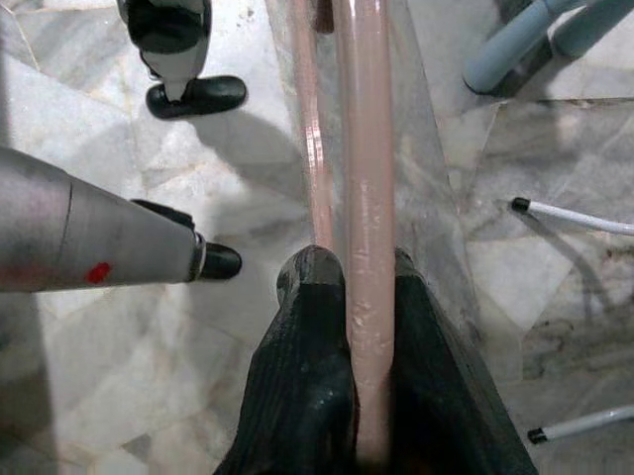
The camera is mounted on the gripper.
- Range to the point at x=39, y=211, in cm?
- 22.2 centimetres.
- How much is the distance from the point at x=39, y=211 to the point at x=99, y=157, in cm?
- approx 58.0 centimetres
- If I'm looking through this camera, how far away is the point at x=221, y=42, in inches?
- About 30.4 inches from the camera.
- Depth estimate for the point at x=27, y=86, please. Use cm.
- Looks like 73.1 centimetres.
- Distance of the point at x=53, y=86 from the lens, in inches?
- I'd say 28.9 inches.
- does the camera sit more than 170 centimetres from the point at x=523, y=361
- No.
